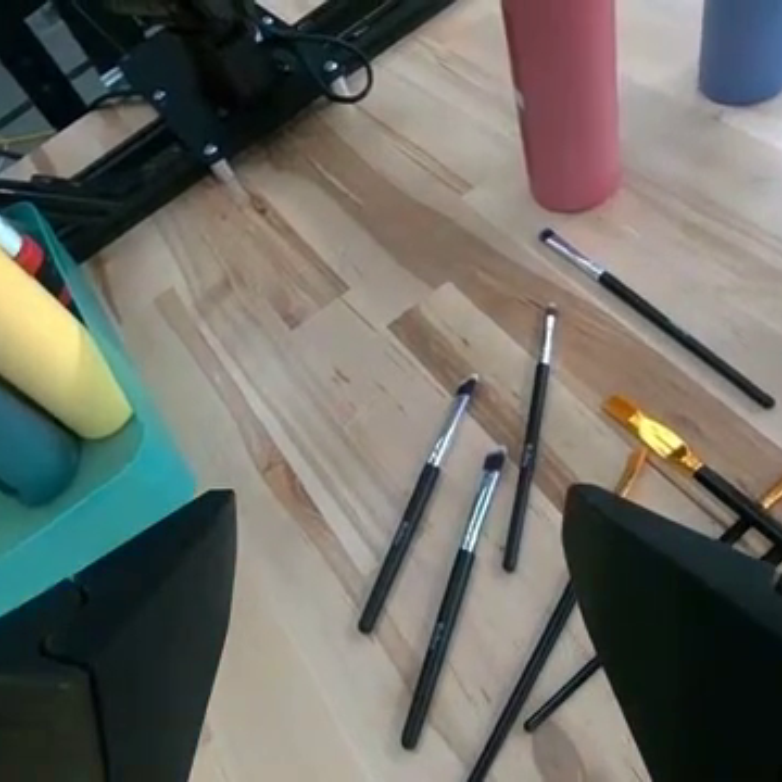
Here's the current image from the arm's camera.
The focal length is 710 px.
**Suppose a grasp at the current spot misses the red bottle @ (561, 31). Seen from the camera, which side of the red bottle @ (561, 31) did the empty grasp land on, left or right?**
Left.

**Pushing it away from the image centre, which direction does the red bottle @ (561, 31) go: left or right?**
Right.

